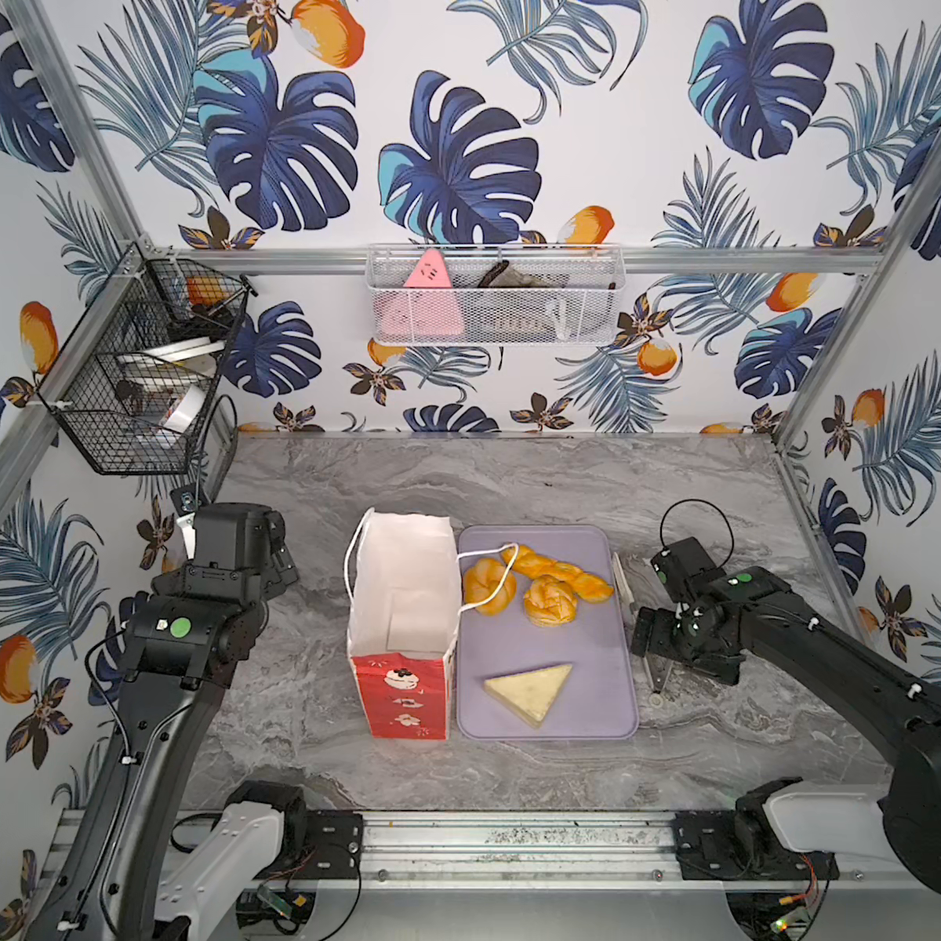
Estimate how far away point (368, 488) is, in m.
1.150
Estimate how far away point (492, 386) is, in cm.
117.2
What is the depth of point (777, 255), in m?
0.960
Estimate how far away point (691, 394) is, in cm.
118.1
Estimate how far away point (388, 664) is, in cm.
68.5
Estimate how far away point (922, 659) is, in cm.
88.2
